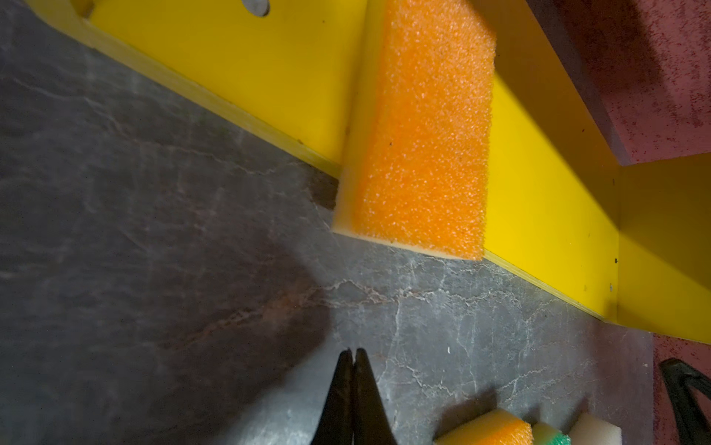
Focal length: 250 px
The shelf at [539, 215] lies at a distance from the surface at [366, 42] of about 18.2 cm.
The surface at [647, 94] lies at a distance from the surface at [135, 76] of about 58.3 cm.
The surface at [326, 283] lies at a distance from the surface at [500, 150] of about 14.3 cm.
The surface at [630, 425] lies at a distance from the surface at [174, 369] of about 58.3 cm.
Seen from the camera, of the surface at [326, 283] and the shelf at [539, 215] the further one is the shelf at [539, 215].
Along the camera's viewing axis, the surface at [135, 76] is 7.7 cm out.
